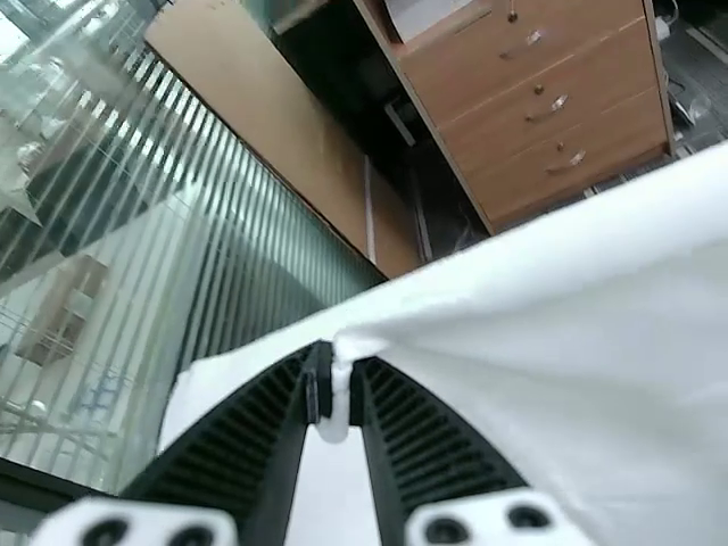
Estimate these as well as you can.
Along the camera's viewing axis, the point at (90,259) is 0.707 metres out.
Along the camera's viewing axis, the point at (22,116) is 0.714 metres out.
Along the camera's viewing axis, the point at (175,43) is 1.098 metres out.
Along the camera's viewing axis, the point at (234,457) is 0.089 metres out.
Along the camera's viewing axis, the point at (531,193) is 1.639 metres out.
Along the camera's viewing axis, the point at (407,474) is 0.085 metres out.
